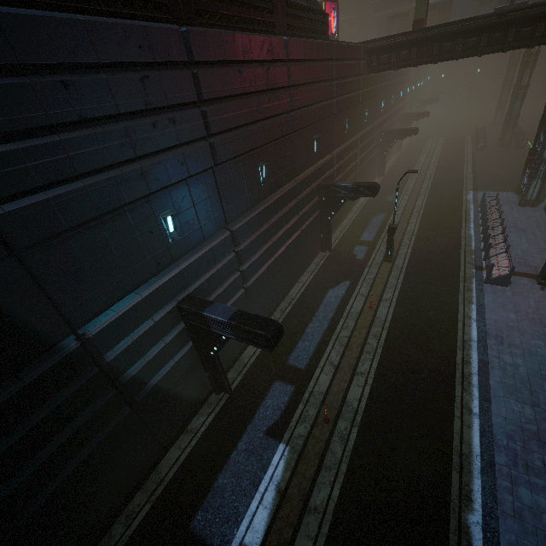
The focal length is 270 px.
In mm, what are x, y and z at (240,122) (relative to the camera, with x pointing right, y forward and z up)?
(-1193, 9914, 5468)

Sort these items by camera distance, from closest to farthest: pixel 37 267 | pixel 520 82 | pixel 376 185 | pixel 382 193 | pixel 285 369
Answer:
pixel 37 267
pixel 285 369
pixel 376 185
pixel 382 193
pixel 520 82

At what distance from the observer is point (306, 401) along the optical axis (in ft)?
35.0

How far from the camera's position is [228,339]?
8742mm

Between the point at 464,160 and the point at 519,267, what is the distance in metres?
23.4

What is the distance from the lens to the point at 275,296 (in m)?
15.2

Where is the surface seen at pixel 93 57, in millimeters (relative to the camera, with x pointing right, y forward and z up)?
(-3741, 5688, 4488)

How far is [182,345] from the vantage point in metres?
9.39

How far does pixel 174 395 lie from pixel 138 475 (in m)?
2.59

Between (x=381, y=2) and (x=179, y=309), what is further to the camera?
(x=381, y=2)

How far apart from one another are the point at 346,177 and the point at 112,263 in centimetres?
1949

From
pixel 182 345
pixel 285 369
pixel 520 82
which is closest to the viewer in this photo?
pixel 182 345

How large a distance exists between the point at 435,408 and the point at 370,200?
2073 cm

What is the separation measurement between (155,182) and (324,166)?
12.8 metres

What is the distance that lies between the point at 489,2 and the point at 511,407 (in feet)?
150

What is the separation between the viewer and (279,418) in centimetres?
1026

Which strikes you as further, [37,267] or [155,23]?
[155,23]

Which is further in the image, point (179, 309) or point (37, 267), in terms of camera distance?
point (179, 309)

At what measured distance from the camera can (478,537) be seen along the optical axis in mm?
7027

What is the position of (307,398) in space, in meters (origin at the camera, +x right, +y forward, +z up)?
(1.36, 10.74, -4.95)

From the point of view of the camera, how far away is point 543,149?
18969 millimetres

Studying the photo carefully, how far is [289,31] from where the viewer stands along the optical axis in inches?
494

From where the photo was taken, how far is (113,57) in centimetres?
600
